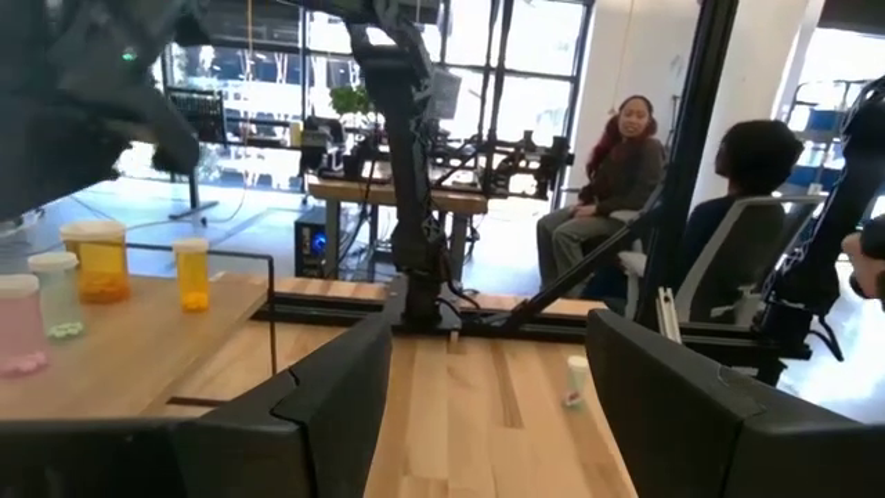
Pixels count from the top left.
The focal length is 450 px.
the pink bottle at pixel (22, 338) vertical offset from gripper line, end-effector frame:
down 9 cm
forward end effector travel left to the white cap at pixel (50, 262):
20 cm
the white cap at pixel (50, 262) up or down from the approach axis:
down
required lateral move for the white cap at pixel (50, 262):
left
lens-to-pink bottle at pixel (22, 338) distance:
29 cm
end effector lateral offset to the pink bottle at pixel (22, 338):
left 29 cm
